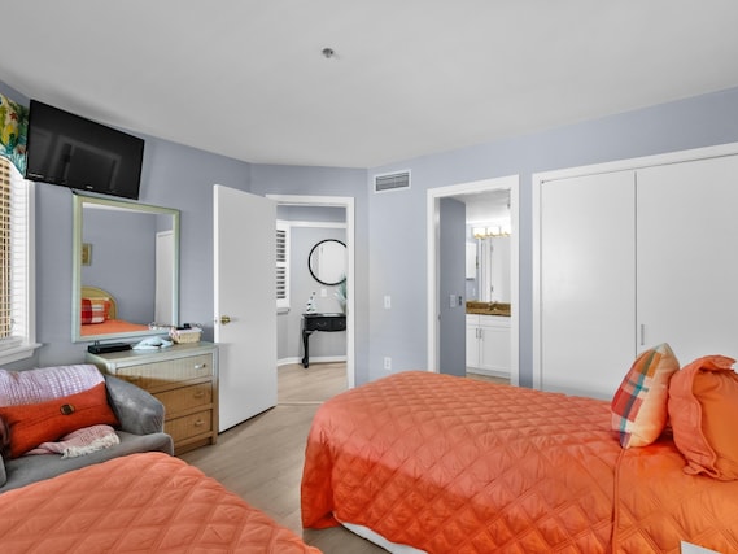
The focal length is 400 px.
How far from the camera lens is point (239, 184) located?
3971 millimetres

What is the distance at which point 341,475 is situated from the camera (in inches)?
78.2

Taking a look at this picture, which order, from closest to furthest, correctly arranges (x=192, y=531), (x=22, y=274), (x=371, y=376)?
(x=192, y=531)
(x=22, y=274)
(x=371, y=376)

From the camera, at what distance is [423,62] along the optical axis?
217 centimetres

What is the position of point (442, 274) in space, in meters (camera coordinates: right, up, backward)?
(0.76, 0.03, -4.14)

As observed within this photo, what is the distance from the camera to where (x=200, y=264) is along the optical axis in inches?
143

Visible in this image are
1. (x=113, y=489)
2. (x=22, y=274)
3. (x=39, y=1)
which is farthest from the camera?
(x=22, y=274)

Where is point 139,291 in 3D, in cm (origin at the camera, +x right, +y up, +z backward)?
(-181, -11, -318)

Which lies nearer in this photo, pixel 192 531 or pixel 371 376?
pixel 192 531

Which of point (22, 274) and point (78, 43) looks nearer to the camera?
point (78, 43)

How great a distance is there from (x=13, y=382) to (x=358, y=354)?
2701mm

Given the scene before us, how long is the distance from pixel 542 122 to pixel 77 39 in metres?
2.90

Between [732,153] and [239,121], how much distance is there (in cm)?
325

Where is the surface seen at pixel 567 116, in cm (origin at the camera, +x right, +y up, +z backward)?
(142, 115, -287)

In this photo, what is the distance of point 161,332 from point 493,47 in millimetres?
3124

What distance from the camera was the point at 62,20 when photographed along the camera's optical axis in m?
1.82

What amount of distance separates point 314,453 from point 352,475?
24cm

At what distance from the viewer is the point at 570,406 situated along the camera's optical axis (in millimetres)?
2090

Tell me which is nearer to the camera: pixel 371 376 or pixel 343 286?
pixel 371 376

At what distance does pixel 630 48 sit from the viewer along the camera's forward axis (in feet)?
6.62

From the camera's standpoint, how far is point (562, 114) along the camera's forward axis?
112 inches

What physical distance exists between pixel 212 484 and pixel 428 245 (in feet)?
9.25

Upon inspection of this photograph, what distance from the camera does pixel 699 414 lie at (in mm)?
1365
